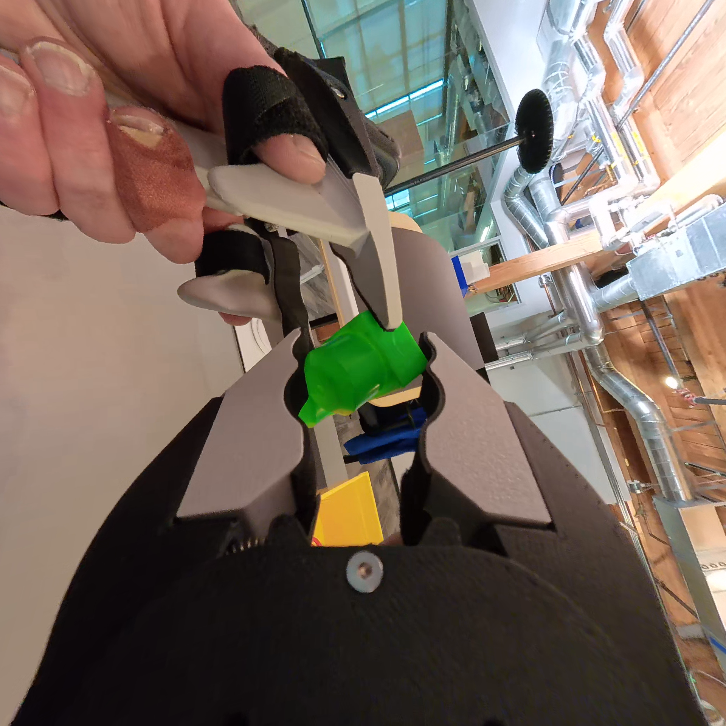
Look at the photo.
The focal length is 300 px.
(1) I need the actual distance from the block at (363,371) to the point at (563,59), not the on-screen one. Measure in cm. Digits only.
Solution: 399.3
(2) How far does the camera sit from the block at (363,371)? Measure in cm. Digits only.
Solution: 10.8
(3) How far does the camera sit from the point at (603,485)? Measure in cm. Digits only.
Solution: 414.8
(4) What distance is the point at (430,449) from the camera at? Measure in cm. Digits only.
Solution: 7.6
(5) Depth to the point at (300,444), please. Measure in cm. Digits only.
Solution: 7.7
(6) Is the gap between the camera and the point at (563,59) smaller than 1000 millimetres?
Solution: nope
